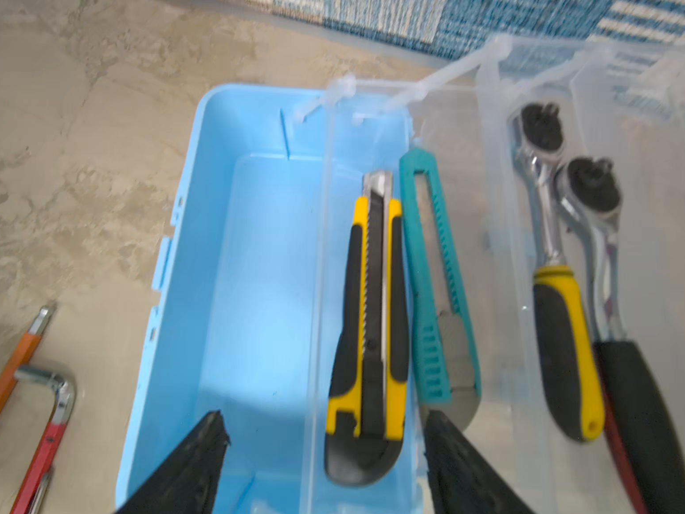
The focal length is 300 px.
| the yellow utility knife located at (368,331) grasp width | 1.4 in |
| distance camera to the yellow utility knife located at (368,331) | 6.3 in |
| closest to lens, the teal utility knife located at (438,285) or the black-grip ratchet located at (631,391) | the black-grip ratchet |
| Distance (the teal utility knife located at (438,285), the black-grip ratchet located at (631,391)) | 3.3 in |
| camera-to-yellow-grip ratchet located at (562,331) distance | 4.9 in |
